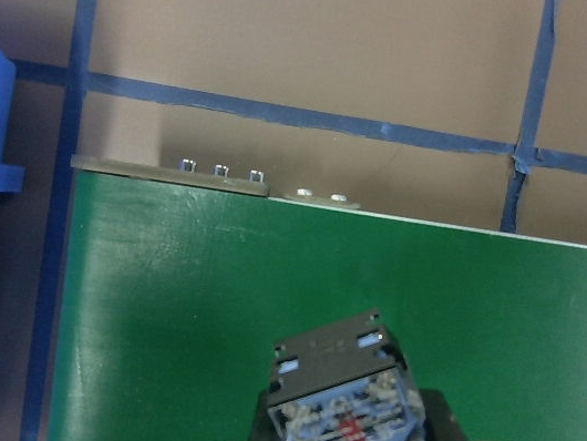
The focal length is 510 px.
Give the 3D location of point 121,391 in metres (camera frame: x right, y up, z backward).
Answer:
(-0.072, -0.071, -0.213)

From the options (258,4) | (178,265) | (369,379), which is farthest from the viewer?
(258,4)

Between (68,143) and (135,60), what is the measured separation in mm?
57

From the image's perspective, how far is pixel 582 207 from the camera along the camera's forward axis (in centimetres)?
28.4

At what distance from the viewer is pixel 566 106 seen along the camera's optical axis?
11.08 inches

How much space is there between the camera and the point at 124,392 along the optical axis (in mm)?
213

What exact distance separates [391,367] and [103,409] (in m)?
0.14

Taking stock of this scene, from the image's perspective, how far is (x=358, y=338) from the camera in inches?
5.34

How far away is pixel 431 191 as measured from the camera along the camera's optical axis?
11.11 inches

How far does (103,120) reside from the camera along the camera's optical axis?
277 mm

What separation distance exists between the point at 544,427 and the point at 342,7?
0.23 meters

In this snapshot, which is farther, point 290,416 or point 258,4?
point 258,4

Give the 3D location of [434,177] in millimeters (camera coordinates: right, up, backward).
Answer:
(78, 24, -282)

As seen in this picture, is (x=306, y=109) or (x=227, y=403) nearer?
(x=227, y=403)

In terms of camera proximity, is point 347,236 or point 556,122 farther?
point 556,122

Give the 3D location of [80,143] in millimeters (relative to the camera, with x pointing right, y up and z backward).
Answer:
(-113, 41, -277)

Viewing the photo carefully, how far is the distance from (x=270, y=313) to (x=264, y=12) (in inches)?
6.34

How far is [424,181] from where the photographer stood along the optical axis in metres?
0.28

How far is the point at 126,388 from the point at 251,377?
0.05 meters

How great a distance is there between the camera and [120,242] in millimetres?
211

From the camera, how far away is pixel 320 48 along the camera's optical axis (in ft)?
0.91

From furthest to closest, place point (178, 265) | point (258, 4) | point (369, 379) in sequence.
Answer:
point (258, 4)
point (178, 265)
point (369, 379)

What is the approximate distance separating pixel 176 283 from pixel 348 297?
0.234ft
